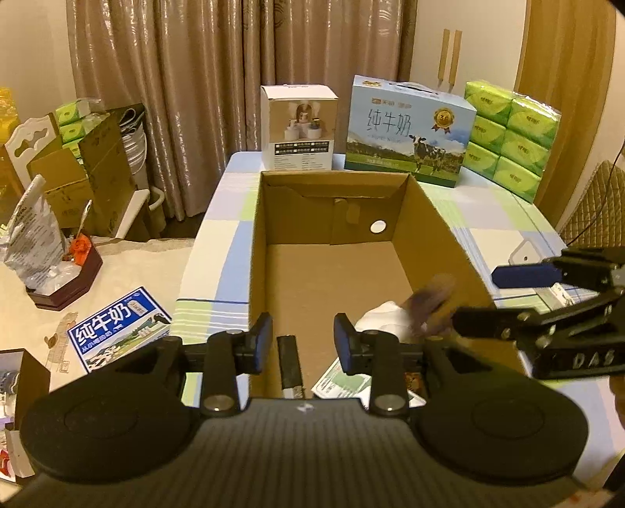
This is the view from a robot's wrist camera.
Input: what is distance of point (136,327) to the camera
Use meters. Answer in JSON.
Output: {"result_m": 0.51}
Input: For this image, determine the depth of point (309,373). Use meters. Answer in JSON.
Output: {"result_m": 0.30}
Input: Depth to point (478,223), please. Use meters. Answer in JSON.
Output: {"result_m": 0.52}
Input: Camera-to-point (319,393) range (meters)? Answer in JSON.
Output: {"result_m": 0.26}
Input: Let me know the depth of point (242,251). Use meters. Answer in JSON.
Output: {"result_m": 0.44}
